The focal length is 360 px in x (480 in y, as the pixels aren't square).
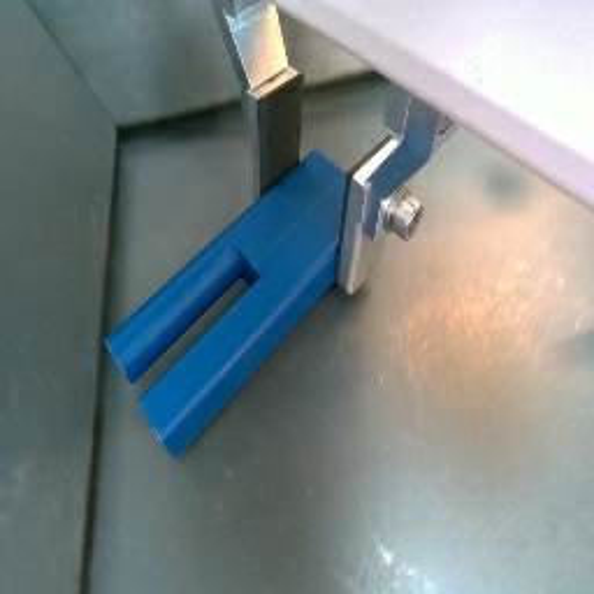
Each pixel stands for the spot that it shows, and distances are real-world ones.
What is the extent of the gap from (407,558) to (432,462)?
2.4 cm

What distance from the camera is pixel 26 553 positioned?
9.5 cm

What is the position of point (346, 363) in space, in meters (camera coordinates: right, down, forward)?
(0.021, 0.018, 0.136)

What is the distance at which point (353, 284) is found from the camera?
14.5 cm

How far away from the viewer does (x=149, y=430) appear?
12.7 cm

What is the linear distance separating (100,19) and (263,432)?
0.574 ft

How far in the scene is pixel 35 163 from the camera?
0.469 ft

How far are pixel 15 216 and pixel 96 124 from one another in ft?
0.216

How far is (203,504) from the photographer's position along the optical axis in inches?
4.58

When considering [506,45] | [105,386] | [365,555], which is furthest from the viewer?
[105,386]

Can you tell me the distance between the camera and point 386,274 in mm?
153

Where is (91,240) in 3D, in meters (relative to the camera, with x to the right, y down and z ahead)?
(-0.082, -0.018, 0.149)

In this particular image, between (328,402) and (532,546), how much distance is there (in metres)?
0.069

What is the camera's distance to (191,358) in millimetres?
125

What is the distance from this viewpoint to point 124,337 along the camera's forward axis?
0.440ft

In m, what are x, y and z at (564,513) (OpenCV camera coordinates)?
(0.085, 0.050, 0.111)

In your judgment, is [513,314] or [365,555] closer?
[365,555]

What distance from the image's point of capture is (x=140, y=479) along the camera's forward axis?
0.395 ft

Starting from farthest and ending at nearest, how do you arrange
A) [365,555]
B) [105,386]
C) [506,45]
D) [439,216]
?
1. [439,216]
2. [105,386]
3. [365,555]
4. [506,45]

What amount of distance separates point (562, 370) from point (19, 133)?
21.8 centimetres

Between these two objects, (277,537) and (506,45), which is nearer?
(506,45)

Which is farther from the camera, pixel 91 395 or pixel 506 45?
pixel 91 395

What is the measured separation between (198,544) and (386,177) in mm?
105
